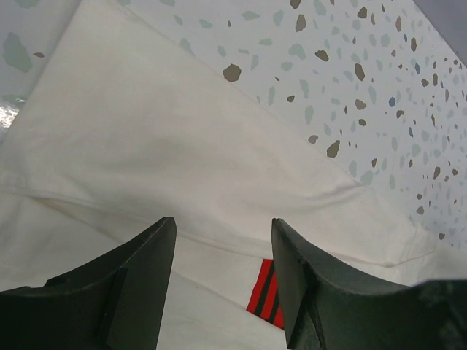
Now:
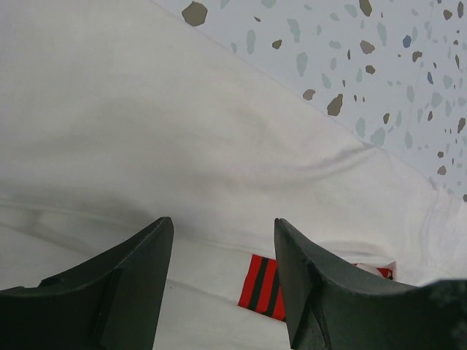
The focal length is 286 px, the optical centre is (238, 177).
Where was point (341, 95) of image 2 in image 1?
[338, 141]
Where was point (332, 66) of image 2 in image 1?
[332, 118]
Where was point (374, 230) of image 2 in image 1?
[361, 257]
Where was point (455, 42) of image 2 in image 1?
[431, 105]
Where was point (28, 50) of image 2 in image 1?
[114, 93]
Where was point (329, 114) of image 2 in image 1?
[328, 155]
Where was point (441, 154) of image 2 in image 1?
[419, 196]
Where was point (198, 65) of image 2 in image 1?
[231, 111]
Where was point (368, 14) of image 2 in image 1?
[361, 79]
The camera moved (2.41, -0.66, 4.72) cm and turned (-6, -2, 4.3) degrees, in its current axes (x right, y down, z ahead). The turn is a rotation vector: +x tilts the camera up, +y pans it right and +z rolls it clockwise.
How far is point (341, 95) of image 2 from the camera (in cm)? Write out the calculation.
Same point in image 1: (338, 141)
Lens distortion: small
Without the rotation = (338, 141) rotated by (6, 2, -4.3) degrees = (347, 101)
Shift in x = 347 − 341 = 6 px, too small to triangulate
Depth by eye ≈ 25.5 cm
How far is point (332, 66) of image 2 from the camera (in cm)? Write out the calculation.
Same point in image 1: (332, 118)
Lens distortion: small
Without the rotation = (332, 118) rotated by (6, 2, -4.3) degrees = (340, 77)
Shift in y = 77 − 66 = 11 px
Pixels from centre = 77 − 177 = -100 px
Depth = (focal length × move down − pixels from centre × move ahead) / shift = (286 × (-0.66) − (-100) × 4.72) / 11 = (-188.76 − (-472)) / 11 = 283.24 / 11 = 25.7 cm
